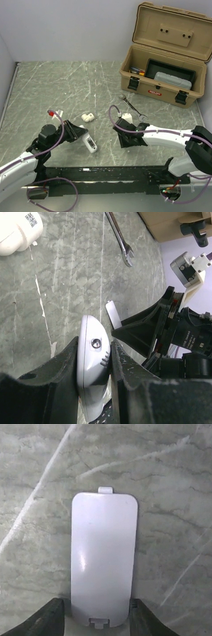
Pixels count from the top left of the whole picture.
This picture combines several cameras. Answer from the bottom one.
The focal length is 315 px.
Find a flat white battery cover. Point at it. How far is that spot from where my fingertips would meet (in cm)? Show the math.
Where the fingertips would meet: at (94, 603), depth ≈ 14.9 cm
Flat white battery cover: at (103, 555), depth ≈ 14.0 cm
Forward = object depth - fingertip depth = 14.0 - 14.9 = -0.9 cm
Right of the fingertips ≈ 0.4 cm
Down from the fingertips ≈ -2.2 cm
Distance = sqrt(forward^2 + right^2 + down^2) = sqrt((-0.9)^2 + 0.4^2 + (-2.2)^2) = 2.4 cm
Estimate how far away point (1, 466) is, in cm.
12.7
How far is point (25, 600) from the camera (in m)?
0.152
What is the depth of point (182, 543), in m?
0.140
